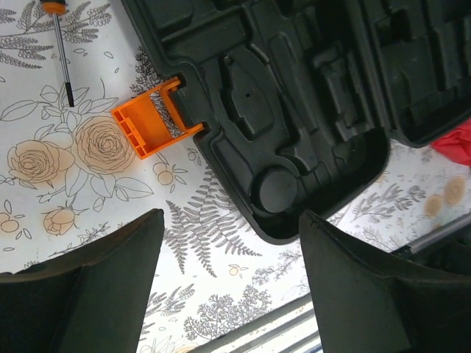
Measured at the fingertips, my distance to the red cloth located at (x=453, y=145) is 29 cm.
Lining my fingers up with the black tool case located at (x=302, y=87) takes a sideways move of 6 cm to the right.
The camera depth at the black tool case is 22 cm.
